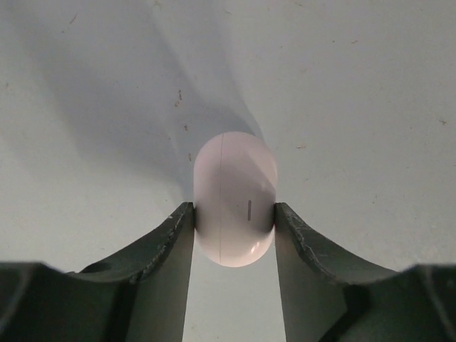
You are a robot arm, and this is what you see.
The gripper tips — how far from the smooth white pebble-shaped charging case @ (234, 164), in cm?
I estimate 2.5 cm.
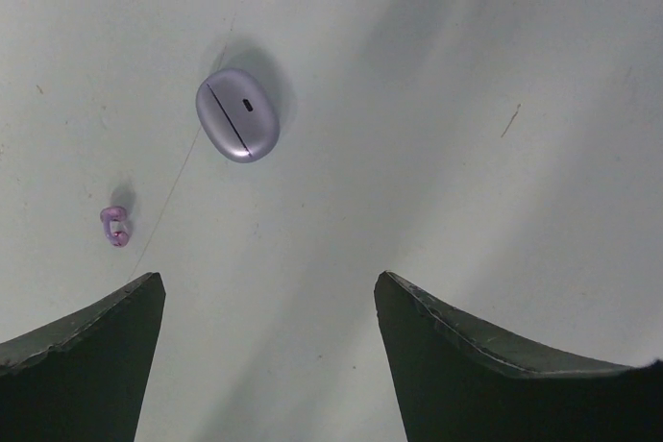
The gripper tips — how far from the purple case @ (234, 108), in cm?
I estimate 15.3 cm.
